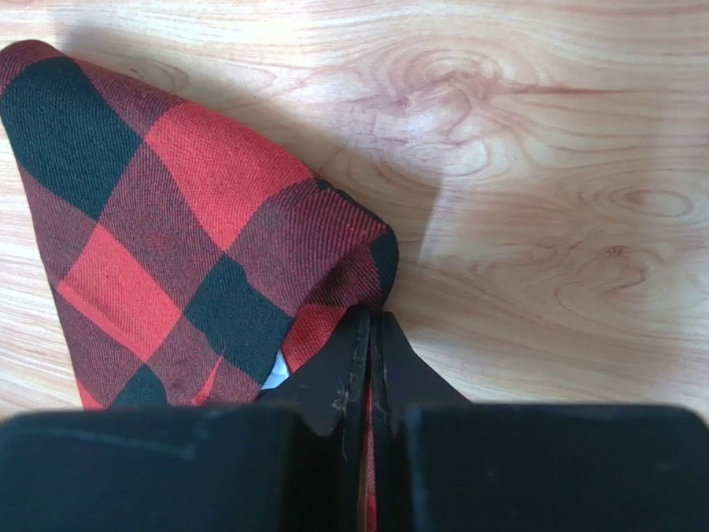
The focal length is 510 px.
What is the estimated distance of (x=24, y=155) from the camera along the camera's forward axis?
0.155m

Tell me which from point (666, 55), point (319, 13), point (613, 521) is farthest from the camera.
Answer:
point (319, 13)

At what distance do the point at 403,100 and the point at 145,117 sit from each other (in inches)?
2.70

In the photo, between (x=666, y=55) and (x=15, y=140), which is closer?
(x=666, y=55)

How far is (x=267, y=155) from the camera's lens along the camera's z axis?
0.431 feet

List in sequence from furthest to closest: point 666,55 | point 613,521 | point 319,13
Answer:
point 319,13
point 666,55
point 613,521

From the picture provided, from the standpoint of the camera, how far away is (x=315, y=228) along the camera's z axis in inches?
4.87

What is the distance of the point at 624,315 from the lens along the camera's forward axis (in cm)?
12.3

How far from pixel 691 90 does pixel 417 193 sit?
6.5 cm

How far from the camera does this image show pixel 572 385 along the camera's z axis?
0.136m

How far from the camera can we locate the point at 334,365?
0.322 feet

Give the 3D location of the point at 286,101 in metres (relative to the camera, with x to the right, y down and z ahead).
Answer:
(-0.019, -0.045, 0.140)

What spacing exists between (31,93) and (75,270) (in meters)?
0.058

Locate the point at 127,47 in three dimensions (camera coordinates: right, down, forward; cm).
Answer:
(-6.9, -6.6, 15.5)

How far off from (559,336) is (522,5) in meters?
0.081

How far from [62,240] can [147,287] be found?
0.109 feet

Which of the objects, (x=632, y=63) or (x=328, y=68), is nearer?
(x=632, y=63)

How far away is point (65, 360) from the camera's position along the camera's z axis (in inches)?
9.05

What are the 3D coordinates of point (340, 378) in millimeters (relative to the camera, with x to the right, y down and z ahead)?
(-2, 20, 91)

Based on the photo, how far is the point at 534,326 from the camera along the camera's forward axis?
13.4cm

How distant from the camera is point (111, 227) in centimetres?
15.8

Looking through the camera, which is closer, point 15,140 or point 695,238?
point 695,238

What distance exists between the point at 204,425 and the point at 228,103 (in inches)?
5.13
